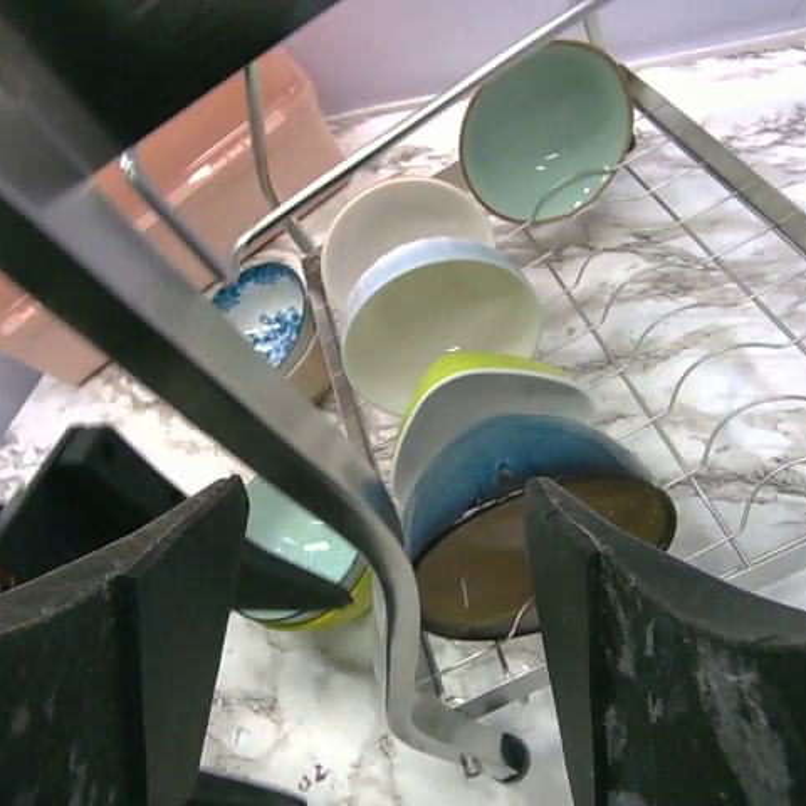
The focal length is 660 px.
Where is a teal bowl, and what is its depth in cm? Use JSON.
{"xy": [548, 126], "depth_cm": 45.1}
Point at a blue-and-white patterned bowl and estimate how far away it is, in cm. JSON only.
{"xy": [264, 303], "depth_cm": 54.9}
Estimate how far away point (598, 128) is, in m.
0.454
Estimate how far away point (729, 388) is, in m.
0.392
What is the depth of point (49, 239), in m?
0.081
